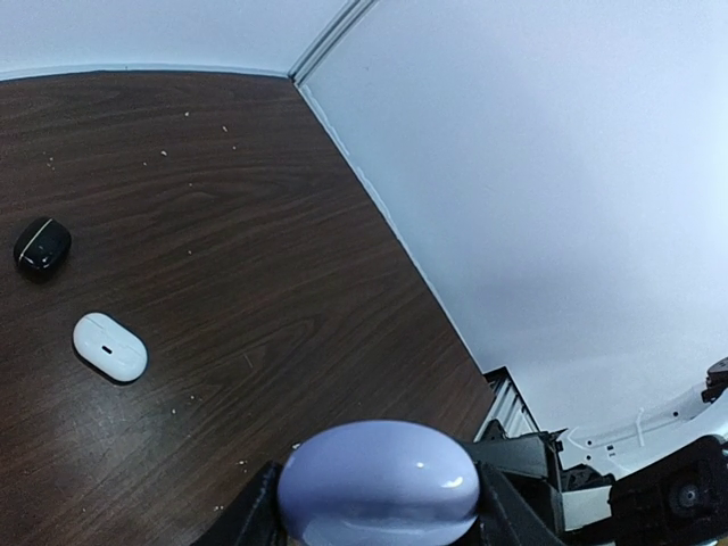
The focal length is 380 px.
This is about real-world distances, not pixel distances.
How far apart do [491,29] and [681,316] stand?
0.55m

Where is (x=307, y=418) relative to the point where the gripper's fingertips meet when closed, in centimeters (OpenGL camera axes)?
(-6.9, -8.4, -27.9)

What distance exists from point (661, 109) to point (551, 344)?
42.3cm

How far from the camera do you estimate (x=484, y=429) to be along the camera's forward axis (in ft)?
1.86

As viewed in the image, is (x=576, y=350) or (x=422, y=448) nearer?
(x=422, y=448)

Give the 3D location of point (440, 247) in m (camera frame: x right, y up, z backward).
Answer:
(0.118, 0.065, -0.669)

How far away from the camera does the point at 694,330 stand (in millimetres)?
464

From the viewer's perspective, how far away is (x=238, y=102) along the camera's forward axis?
516 millimetres

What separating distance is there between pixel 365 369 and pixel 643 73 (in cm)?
57.3

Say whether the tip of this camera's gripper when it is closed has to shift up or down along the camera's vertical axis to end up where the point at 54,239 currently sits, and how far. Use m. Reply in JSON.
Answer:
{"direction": "up", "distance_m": 0.091}

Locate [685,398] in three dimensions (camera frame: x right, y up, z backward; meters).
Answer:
(0.339, -0.124, -0.309)

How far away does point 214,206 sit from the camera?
0.41 m

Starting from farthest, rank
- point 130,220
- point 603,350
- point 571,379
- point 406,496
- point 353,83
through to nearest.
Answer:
1. point 353,83
2. point 571,379
3. point 603,350
4. point 130,220
5. point 406,496

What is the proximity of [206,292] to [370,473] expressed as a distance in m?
0.34

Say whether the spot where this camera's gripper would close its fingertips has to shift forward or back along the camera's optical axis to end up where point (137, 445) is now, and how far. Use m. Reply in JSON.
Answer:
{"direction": "forward", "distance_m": 0.155}

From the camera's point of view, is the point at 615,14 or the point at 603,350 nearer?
the point at 615,14

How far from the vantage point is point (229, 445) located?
0.996 ft

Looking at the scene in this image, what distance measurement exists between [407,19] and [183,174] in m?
0.47

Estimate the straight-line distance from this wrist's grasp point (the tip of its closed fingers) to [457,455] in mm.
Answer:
29

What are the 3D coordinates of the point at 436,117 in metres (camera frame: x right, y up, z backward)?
(0.105, 0.280, -0.596)

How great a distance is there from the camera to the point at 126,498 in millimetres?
221

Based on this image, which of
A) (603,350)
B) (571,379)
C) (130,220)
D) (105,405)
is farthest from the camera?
(571,379)

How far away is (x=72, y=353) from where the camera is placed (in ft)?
0.79

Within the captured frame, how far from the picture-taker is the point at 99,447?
22.6 cm

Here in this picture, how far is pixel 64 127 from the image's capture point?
301 millimetres

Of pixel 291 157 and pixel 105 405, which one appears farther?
pixel 291 157

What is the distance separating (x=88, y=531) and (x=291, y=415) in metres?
0.22
